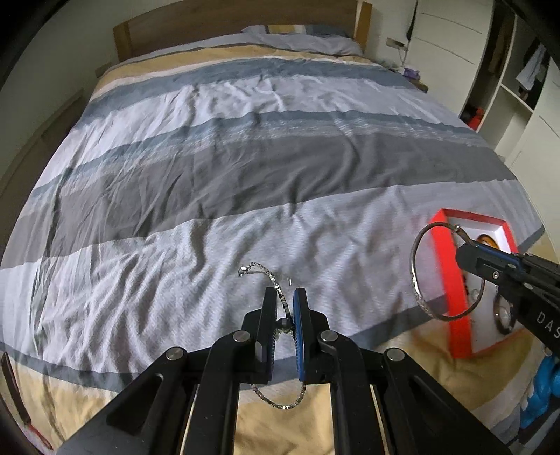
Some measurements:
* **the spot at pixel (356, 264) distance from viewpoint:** 23.5 cm.
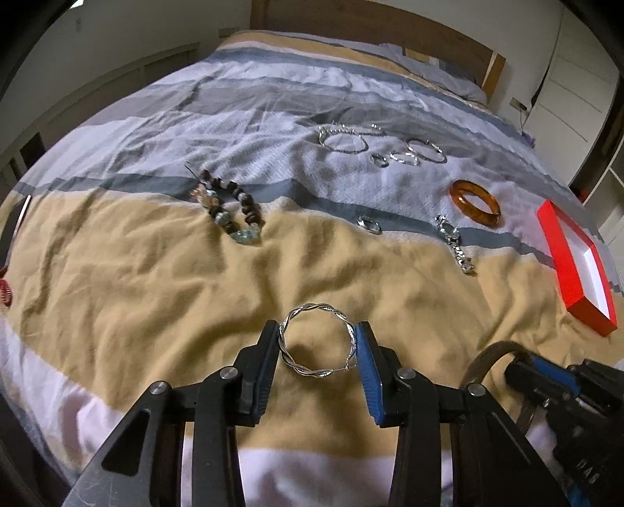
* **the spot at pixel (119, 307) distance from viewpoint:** 12.3 cm.
